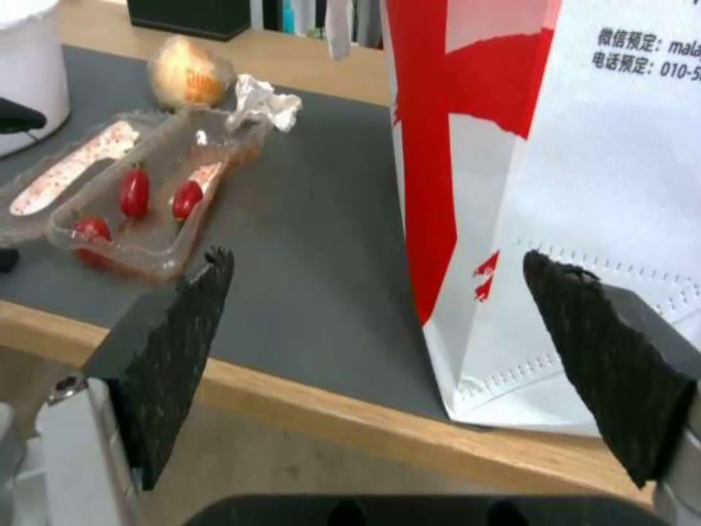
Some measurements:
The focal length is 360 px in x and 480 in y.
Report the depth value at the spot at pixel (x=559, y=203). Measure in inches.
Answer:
6.2 in
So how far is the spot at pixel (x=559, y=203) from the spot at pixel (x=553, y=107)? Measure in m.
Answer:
0.032 m
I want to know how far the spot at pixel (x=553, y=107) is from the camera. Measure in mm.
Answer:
146 mm
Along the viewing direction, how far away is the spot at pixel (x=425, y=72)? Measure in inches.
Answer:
7.3 in
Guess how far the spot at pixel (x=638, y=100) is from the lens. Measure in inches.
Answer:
5.5 in
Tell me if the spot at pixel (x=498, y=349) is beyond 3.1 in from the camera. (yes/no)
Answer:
Yes
